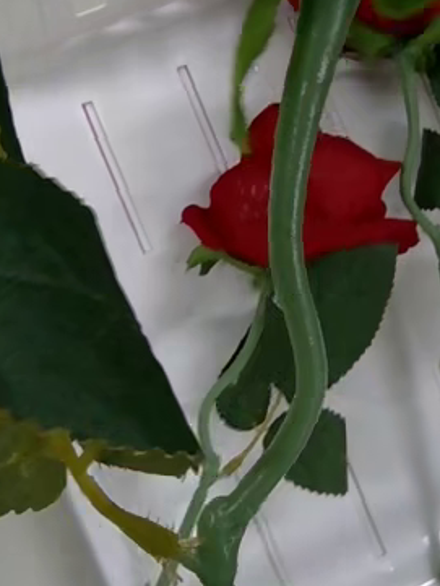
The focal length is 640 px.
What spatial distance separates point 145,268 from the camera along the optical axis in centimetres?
29.0

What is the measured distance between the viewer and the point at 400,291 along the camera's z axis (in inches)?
12.11

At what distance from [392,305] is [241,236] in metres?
0.098

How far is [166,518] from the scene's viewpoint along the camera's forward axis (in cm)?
29.0

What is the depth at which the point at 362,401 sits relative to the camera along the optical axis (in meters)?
0.304

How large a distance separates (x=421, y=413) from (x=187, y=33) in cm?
21.1

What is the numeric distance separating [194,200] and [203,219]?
0.102ft

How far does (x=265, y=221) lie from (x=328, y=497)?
5.53 inches

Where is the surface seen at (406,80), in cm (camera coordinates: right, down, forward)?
(8.5, -9.8, 29.3)

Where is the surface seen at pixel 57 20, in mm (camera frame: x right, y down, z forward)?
(-69, -116, 269)

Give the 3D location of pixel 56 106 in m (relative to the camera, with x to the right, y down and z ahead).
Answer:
(-0.074, -0.085, 0.287)

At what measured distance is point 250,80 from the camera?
0.299 m

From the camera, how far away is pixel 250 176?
24.9cm

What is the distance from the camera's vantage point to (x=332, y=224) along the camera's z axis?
0.784 feet

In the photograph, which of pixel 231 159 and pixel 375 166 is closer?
pixel 375 166

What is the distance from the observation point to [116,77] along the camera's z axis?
11.45 inches

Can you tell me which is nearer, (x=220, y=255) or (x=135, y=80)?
(x=220, y=255)

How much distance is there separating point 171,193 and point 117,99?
0.049 meters

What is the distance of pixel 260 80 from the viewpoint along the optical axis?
29.9cm

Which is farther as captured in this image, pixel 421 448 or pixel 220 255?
pixel 421 448

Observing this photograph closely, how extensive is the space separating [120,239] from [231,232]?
0.202 ft
